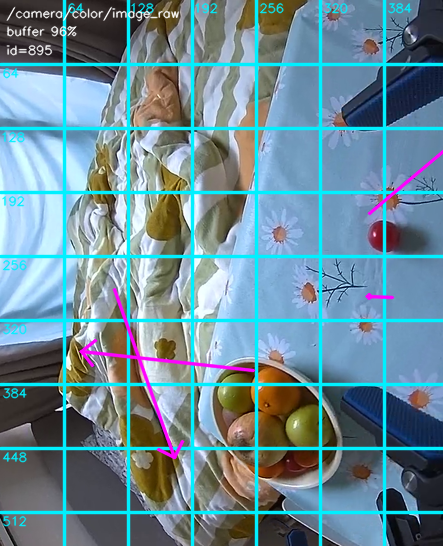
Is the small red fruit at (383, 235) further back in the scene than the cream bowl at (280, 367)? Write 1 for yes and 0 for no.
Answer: 0
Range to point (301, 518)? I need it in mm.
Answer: 317 millimeters.
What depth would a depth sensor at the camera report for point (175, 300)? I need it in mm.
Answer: 784 millimeters.
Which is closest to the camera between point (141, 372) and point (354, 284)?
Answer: Point (354, 284).
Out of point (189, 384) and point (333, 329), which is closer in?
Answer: Point (333, 329).
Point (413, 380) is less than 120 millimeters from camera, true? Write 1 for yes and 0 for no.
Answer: 0
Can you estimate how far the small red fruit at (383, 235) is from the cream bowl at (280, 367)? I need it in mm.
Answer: 176 millimeters.
